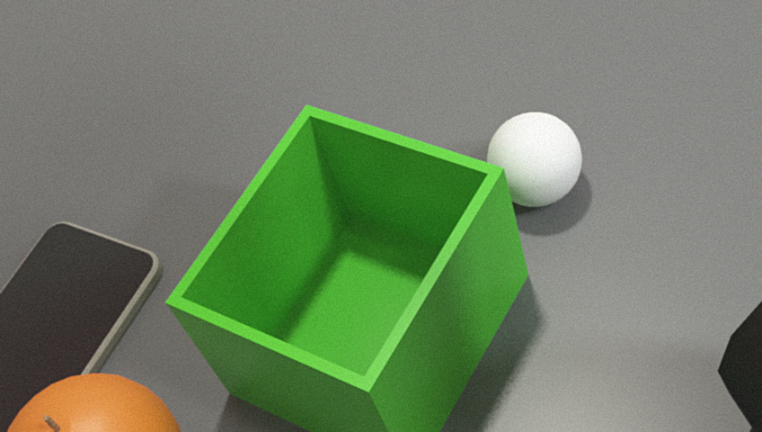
The Euclidean distance from pixel 710,21 to the ball at 536,157 measures 0.140 metres.
Along the camera's viewing axis, the ball at 536,157 is 0.528 metres out.
The real-world distance between pixel 513,400 and the bin at 354,277 is approximately 0.098 metres.
The estimated depth of the bin at 354,277 from the camera is 0.557 metres.
The estimated depth of pixel 724,154 from the camera is 0.554 metres.
The camera sees pixel 412,167 at a depth of 0.507 metres.
Between pixel 710,21 and pixel 753,369, the one closer to the camera is pixel 753,369.
Seen from the camera, pixel 256,399 lies at a depth of 0.523 metres.
